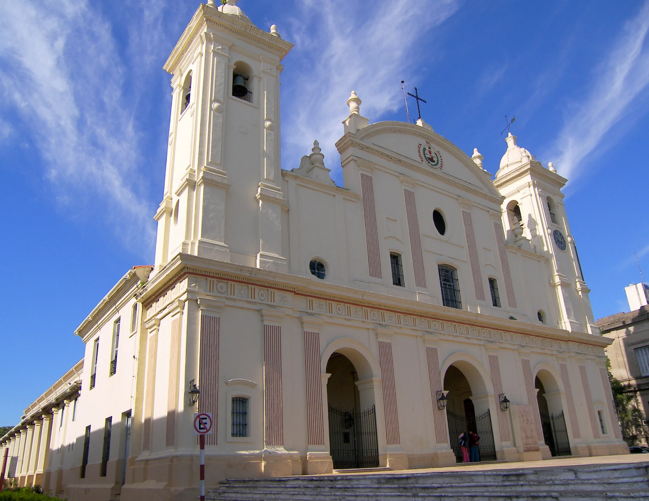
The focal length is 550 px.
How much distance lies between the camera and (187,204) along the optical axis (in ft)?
54.9

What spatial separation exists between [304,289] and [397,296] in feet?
13.8

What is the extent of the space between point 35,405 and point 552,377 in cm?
3451

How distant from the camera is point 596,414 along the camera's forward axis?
25.4m

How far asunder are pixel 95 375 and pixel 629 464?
2070cm

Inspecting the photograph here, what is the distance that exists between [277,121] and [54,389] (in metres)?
24.7

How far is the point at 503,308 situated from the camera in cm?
2403

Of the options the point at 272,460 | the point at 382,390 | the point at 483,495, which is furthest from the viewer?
the point at 382,390

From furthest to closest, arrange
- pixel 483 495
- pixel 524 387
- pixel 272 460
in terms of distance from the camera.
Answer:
1. pixel 524 387
2. pixel 272 460
3. pixel 483 495

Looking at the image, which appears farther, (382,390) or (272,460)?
(382,390)

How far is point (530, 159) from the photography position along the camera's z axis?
3027cm

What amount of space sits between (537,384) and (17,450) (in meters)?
36.8

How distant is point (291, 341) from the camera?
1644cm

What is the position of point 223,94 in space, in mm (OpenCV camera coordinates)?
(-3387, -5202, 18531)

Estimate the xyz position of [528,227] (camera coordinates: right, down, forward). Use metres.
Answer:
(10.90, -1.25, 29.59)

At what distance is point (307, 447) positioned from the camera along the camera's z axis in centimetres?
1555

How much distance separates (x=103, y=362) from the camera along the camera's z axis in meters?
22.3

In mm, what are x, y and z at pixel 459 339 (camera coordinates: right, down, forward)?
(5141, 3406, 21141)

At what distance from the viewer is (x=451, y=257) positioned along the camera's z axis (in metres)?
23.0

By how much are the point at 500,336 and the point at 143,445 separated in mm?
14396

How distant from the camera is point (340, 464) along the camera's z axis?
730 inches

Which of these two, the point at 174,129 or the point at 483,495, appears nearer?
the point at 483,495

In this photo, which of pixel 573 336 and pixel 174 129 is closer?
pixel 174 129
